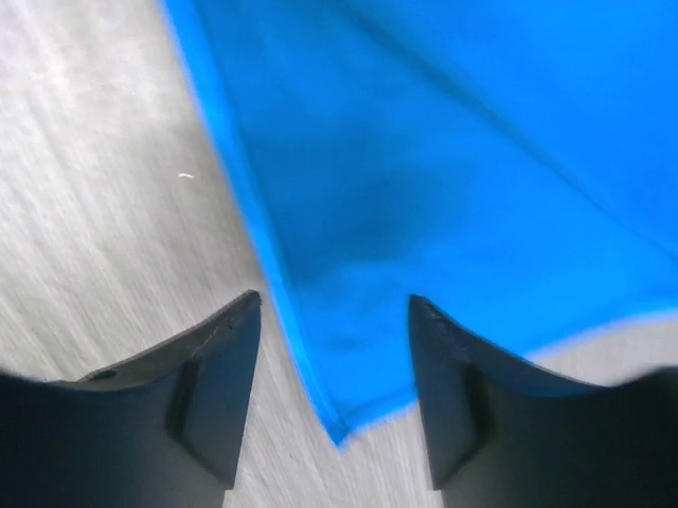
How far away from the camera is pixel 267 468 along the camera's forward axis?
231mm

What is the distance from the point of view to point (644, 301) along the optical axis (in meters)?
0.234

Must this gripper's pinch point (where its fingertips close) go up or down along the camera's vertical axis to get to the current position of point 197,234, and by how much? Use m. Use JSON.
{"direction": "up", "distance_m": 0.025}

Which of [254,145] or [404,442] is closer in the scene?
[254,145]

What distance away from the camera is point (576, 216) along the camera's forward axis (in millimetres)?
196

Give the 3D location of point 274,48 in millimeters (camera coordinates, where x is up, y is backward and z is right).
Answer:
(66, -133, -21)

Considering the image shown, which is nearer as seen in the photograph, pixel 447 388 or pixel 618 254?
pixel 447 388

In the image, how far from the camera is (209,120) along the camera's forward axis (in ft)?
0.465

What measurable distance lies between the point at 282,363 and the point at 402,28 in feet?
0.494

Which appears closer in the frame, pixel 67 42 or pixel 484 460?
pixel 484 460

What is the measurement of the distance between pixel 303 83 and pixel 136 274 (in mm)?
97

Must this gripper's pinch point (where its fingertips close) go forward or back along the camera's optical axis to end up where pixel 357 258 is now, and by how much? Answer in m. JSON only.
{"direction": "forward", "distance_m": 0.029}

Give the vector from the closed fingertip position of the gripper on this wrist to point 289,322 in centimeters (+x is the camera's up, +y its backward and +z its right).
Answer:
(-1.3, -3.6, -2.0)

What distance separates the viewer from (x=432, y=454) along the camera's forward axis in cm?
9.8

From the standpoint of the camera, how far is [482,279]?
0.200m

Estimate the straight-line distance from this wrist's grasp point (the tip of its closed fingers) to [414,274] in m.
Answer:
0.055

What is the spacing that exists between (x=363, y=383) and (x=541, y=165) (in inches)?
5.27

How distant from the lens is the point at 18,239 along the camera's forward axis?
147 mm

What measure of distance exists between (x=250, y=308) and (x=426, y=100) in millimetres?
99

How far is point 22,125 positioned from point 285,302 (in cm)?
11.1

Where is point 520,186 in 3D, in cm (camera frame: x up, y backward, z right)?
(2.9, -18.1, 7.9)

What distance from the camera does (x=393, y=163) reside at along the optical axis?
0.534 ft

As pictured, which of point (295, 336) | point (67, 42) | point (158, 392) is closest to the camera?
point (158, 392)

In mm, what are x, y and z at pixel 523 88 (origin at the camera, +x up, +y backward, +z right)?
(65, -161, 72)

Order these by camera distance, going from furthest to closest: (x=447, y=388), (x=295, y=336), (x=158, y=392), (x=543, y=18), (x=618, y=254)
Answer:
(x=618, y=254), (x=295, y=336), (x=543, y=18), (x=447, y=388), (x=158, y=392)

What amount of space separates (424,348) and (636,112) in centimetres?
15.3

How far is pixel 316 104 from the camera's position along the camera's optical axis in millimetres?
145
